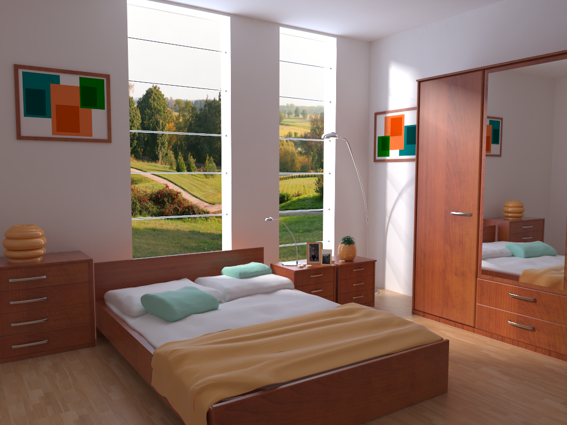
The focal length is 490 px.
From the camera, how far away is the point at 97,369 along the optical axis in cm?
303

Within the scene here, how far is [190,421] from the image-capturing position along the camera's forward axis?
2062mm

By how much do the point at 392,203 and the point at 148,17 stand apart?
3692mm

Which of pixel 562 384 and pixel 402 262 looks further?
pixel 402 262

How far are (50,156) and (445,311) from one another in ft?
10.7

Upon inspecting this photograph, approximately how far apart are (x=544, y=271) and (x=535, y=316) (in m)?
0.32

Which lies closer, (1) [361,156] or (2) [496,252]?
(2) [496,252]

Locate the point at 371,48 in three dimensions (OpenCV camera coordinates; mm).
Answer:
(930, -1722, 5169)

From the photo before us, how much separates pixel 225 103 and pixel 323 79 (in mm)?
2776

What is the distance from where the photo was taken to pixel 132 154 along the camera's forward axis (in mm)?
5956

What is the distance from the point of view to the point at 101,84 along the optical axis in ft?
12.2

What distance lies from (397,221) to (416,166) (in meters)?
0.95

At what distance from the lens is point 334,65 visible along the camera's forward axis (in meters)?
4.97

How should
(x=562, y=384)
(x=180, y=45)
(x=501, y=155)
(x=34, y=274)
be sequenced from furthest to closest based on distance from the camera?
1. (x=180, y=45)
2. (x=501, y=155)
3. (x=34, y=274)
4. (x=562, y=384)

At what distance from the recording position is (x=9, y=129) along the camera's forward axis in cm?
340

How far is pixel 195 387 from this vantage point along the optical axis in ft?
6.81

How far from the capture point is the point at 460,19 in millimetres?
4255

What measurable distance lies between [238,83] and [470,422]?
10.5ft

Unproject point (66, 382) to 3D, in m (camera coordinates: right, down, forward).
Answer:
(-1.26, 0.98, 2.85)

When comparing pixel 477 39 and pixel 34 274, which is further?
pixel 477 39

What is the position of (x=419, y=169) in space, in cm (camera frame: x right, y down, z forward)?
(114, -36, 411)

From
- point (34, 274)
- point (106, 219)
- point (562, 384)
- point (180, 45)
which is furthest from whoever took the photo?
point (180, 45)

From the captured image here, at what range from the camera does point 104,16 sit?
3.70 meters
